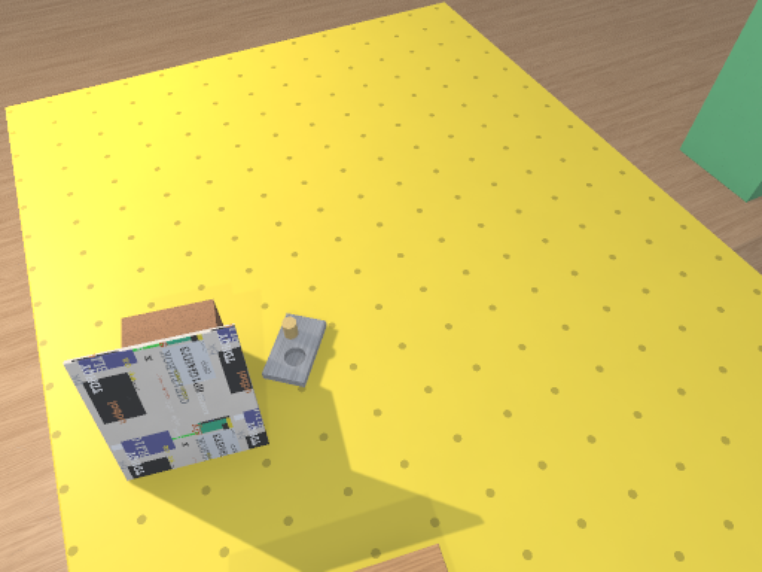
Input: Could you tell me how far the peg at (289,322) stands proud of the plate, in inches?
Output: 0.7
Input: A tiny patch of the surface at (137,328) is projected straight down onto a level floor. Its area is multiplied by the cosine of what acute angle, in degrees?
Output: 0
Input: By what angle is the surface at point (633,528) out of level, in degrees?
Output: 0
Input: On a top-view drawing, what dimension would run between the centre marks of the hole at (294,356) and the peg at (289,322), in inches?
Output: 1.1
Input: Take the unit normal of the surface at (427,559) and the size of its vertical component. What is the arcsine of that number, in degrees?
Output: 90
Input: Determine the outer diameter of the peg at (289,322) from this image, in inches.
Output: 0.6
